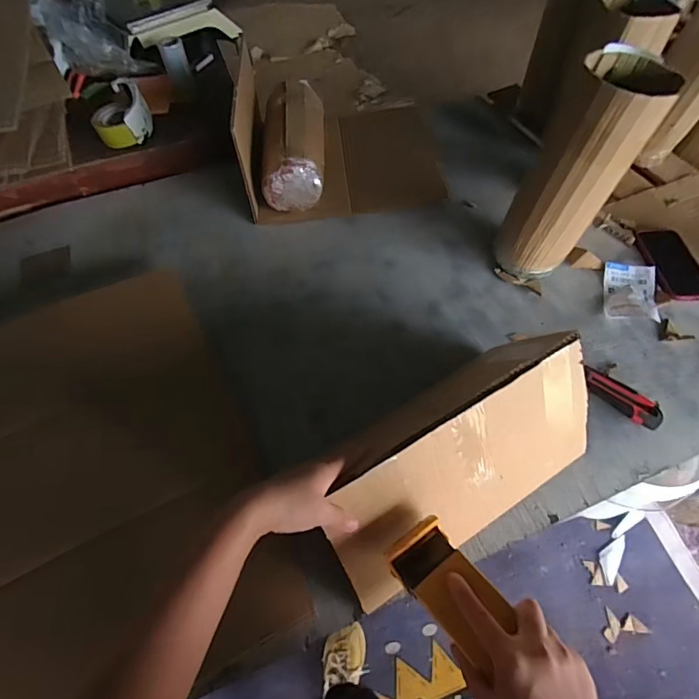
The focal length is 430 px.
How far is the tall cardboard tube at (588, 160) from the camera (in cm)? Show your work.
Edge pixels: (640, 50), (523, 278)
Real size ≈ 38.5 cm
Size in the image = √((640 - 523)² + (278 - 50)²) = 256 px
Depth = focal length · real size / size in the image = 430 · 38.5 / 256 = 64.7 cm
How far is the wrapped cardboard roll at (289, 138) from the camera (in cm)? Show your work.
Edge pixels: (296, 80), (290, 212)
Real size ≈ 27.5 cm
Size in the image = √((296 - 290)² + (212 - 80)²) = 132 px
Depth = focal length · real size / size in the image = 430 · 27.5 / 132 = 89.6 cm
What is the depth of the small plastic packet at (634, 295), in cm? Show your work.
Edge pixels: (631, 264), (631, 318)
Real size ≈ 9.1 cm
Size in the image = 318 - 264 = 54 px
Depth = focal length · real size / size in the image = 430 · 9.1 / 54 = 72.5 cm
